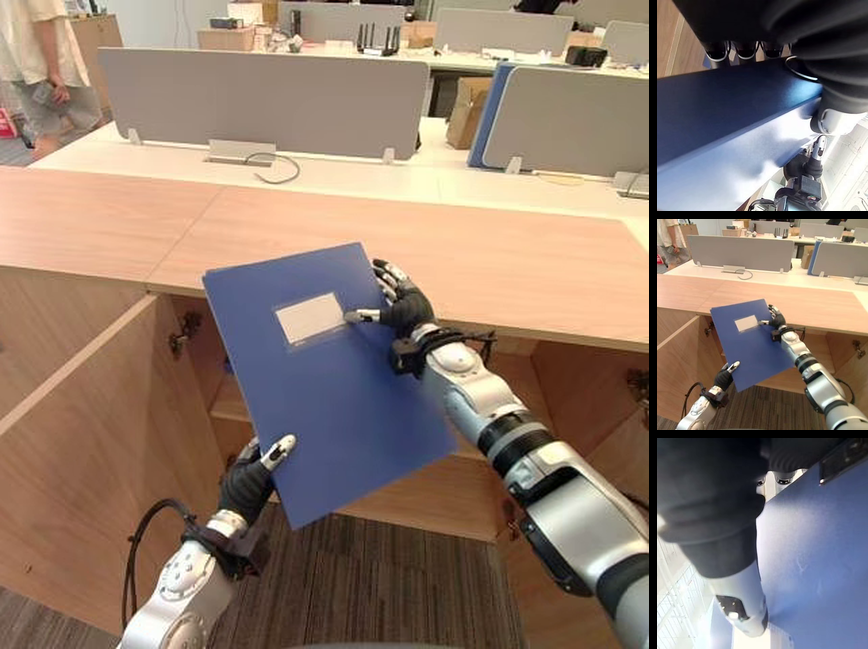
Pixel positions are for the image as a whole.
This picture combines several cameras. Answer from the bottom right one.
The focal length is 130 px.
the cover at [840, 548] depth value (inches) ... 3
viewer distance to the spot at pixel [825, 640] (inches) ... 3
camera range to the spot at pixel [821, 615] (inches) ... 3
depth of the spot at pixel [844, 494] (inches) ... 3
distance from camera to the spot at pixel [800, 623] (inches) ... 4
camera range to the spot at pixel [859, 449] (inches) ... 3
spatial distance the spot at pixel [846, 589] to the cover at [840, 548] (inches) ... 1
